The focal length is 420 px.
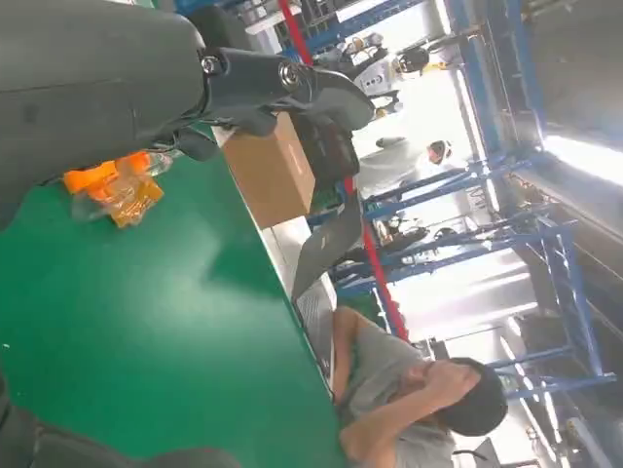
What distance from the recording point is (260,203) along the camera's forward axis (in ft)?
3.196

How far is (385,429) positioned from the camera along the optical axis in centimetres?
101.2

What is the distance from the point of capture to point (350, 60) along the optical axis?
3.822 meters

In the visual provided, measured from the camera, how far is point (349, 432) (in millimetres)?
1029

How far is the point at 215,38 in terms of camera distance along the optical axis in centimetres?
88.5

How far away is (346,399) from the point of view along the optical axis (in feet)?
3.783
